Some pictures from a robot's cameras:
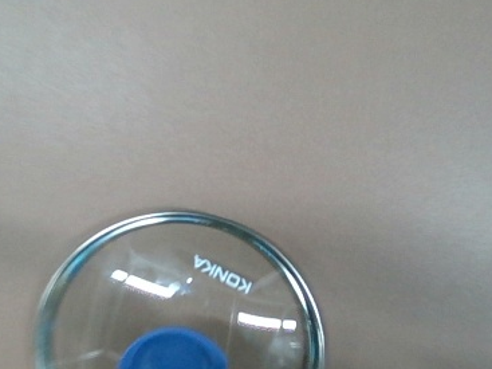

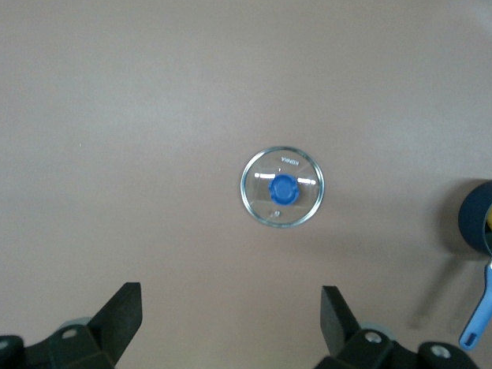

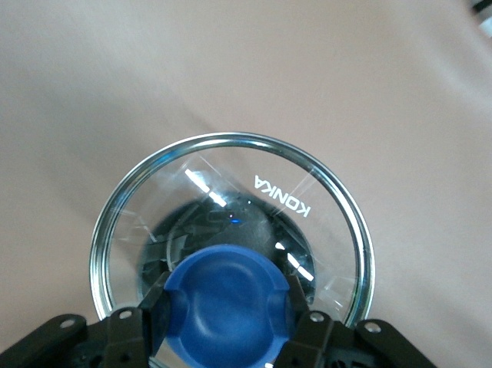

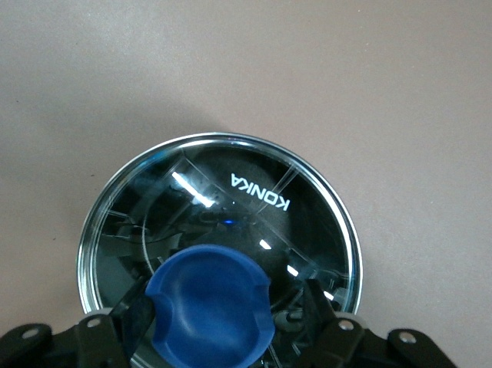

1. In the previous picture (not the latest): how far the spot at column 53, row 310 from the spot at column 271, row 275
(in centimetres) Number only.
33.1
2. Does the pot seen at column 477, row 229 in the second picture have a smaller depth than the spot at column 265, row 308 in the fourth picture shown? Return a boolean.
False
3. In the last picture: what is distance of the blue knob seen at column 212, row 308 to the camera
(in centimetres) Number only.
13.5
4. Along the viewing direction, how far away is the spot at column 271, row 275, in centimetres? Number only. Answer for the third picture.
15.4
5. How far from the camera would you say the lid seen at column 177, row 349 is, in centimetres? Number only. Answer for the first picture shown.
24.7
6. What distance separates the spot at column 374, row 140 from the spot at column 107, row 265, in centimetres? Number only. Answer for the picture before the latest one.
31.4
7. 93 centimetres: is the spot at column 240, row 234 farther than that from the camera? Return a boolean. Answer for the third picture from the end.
False
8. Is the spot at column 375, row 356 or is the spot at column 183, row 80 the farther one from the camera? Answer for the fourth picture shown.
spot at column 183, row 80
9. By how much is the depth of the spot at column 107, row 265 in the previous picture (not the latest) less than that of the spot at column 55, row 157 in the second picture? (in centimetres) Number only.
47.8
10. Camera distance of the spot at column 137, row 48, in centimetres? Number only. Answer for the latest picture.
25.0
